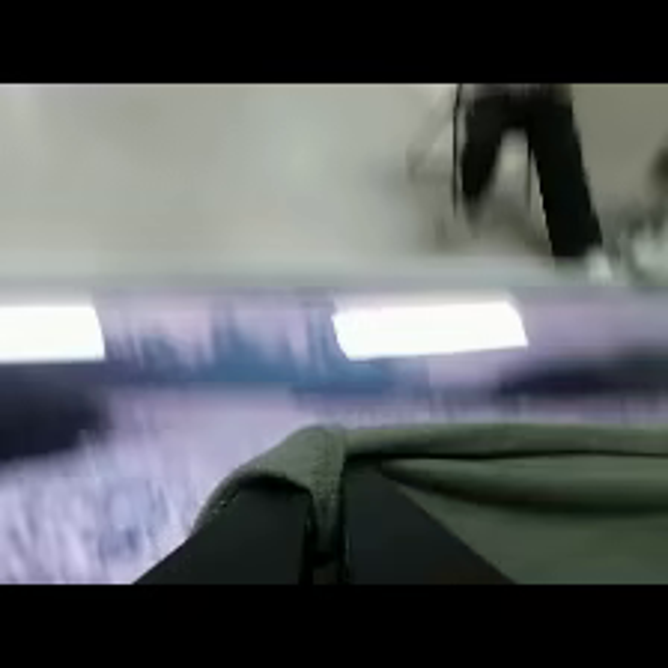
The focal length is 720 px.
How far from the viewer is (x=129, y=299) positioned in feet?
3.492

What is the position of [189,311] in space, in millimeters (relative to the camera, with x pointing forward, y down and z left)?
(1067, -51, 182)

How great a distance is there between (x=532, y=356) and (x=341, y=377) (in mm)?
332

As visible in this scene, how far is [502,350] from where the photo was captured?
1141mm

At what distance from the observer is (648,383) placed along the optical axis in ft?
3.740

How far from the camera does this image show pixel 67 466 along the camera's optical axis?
0.821 m

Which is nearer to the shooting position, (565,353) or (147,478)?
(147,478)

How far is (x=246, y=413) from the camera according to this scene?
0.935 m

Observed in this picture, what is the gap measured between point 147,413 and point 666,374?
2.712 ft

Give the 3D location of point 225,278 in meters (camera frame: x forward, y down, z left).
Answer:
(1.146, -0.107, 0.139)

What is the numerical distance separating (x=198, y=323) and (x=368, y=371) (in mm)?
258

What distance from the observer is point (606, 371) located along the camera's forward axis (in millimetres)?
1145

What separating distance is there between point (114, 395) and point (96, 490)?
15.0 centimetres

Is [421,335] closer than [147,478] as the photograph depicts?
No

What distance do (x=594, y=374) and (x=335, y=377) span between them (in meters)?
0.430

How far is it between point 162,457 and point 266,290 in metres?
0.382

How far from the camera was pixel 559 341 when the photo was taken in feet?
3.892

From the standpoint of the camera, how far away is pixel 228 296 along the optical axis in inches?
43.68

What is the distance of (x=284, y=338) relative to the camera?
3.489 ft

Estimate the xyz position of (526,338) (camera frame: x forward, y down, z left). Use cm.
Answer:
(117.5, -1.2, -35.2)

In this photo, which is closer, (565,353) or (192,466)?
(192,466)
